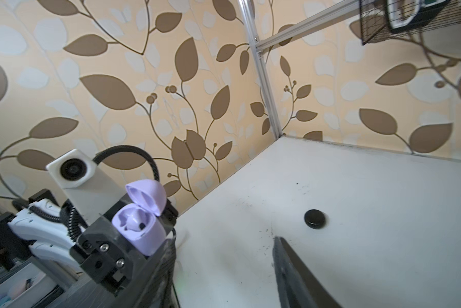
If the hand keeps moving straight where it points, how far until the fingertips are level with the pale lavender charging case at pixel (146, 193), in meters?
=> ~0.043 m.
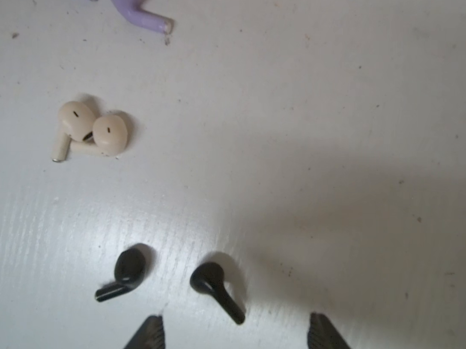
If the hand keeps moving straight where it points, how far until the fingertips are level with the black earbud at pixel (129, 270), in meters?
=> ~0.040 m.
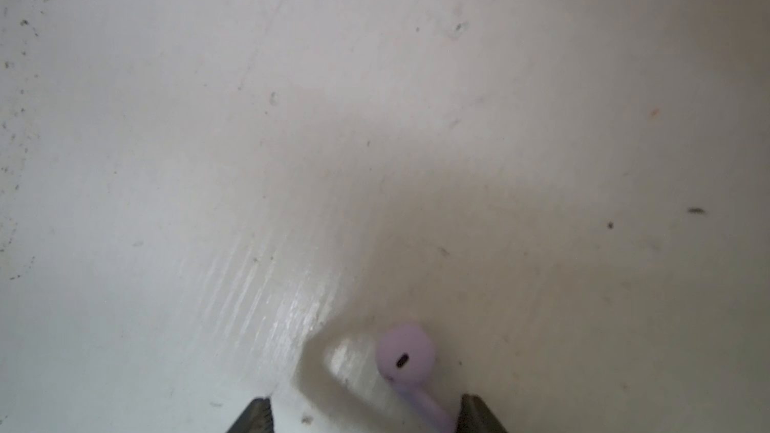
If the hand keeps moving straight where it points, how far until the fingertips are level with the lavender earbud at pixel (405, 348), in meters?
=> ~0.009 m.
